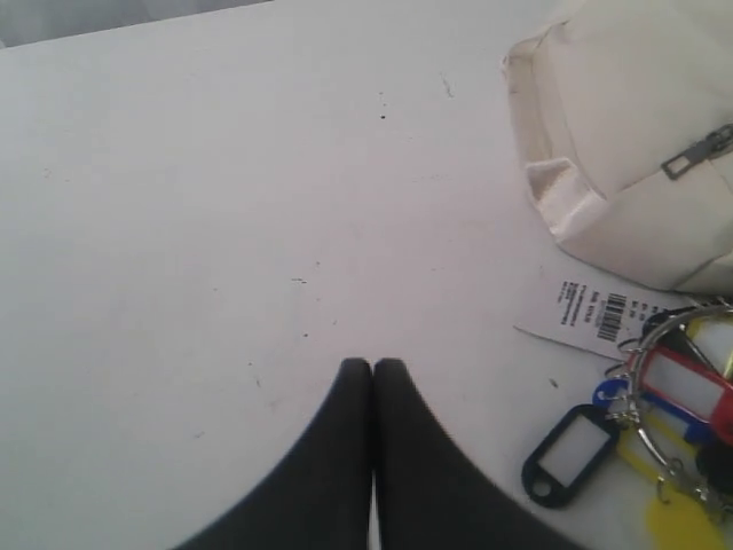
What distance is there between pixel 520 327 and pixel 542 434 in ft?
0.186

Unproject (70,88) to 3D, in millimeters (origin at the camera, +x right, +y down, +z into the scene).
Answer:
(-285, -155, 551)

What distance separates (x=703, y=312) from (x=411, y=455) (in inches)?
8.48

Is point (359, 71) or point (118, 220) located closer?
point (118, 220)

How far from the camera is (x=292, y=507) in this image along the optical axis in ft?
0.219

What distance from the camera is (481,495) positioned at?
0.231 ft

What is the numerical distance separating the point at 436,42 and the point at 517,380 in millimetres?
355

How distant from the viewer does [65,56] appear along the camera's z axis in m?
0.611

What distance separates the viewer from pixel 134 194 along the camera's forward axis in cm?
41.0

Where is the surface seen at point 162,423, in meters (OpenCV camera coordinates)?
(-0.096, 0.082, 0.269)

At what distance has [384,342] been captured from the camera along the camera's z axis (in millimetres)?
285

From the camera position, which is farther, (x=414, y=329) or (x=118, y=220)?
(x=118, y=220)

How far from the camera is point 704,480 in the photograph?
210 millimetres

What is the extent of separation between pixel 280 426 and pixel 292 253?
0.374ft

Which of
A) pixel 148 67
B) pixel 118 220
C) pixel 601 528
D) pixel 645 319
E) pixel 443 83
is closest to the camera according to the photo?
pixel 601 528

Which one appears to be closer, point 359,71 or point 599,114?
point 599,114

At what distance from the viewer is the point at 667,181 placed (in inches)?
10.15

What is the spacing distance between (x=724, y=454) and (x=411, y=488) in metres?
0.197

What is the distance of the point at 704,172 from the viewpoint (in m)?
0.245

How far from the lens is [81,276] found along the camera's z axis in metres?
0.352

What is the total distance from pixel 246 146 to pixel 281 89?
0.276ft

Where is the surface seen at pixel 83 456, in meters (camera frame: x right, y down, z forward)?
(-0.130, 0.096, 0.263)

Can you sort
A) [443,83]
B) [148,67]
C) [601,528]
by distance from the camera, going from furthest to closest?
[148,67], [443,83], [601,528]
